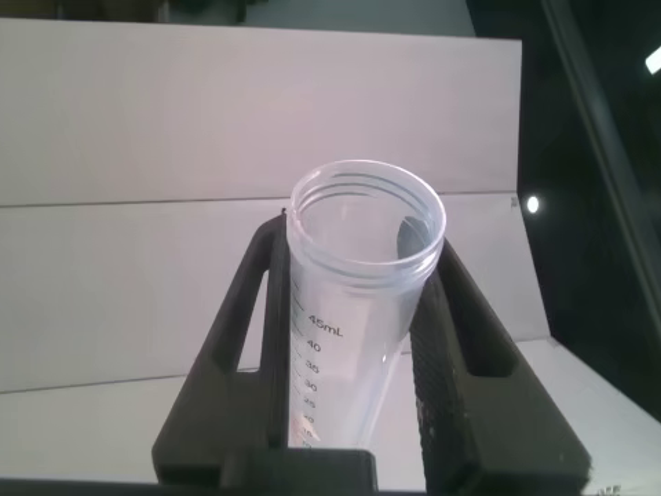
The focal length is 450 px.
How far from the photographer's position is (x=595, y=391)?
102.3 centimetres

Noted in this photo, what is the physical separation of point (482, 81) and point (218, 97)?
71.1cm

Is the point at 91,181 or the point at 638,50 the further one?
the point at 638,50

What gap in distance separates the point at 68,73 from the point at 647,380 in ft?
10.366

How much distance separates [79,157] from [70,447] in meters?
0.600

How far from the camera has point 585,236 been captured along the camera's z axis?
3.145 meters

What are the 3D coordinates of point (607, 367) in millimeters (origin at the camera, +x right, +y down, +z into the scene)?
(1759, 757, 2891)

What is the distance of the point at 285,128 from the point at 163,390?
2.152 feet

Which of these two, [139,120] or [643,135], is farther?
[643,135]

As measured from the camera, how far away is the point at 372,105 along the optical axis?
114.9 cm

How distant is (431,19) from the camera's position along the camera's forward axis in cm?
414.9

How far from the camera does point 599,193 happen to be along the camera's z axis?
9.951 ft

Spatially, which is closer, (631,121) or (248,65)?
(248,65)

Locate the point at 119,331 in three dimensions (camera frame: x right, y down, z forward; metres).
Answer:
(-0.451, 0.178, 0.928)

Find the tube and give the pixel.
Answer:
[347,324]

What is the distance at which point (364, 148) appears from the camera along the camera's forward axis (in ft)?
3.768

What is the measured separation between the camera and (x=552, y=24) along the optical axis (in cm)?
341.1

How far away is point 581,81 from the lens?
3.233m
